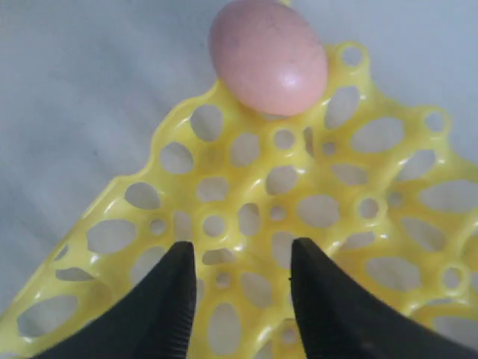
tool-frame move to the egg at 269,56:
1 centimetre to the right, then 6 centimetres up, then 6 centimetres forward
